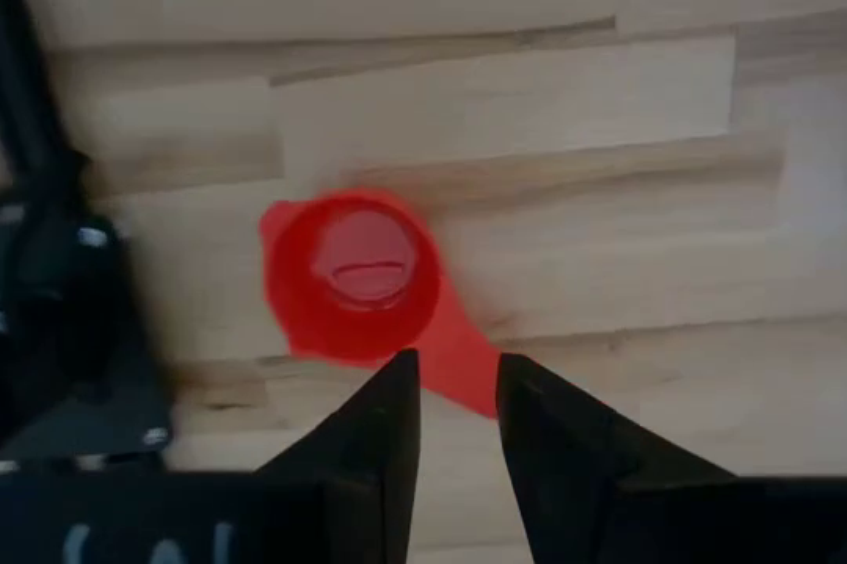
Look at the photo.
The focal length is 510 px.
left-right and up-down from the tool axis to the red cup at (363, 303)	left: 38 millimetres, then down: 40 millimetres
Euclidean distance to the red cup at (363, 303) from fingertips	153 millimetres
